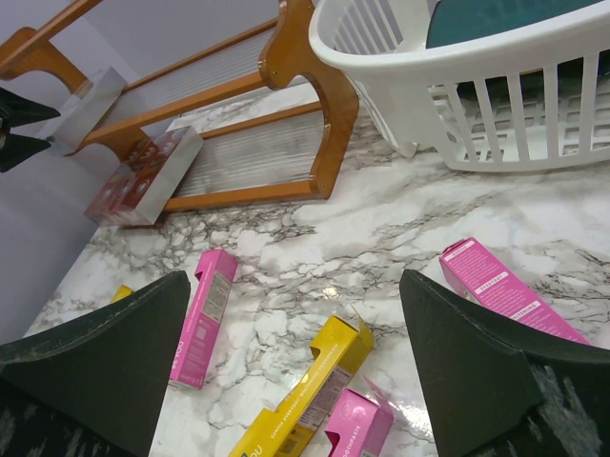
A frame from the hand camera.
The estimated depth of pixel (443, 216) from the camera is 14.7 inches.
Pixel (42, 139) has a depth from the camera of 22.9 inches.
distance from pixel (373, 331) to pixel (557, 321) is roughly 5.8 inches
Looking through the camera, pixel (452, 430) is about 3.9 inches away.
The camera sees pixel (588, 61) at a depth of 9.2 inches.
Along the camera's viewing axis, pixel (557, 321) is 9.4 inches out.
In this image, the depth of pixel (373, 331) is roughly 13.3 inches.
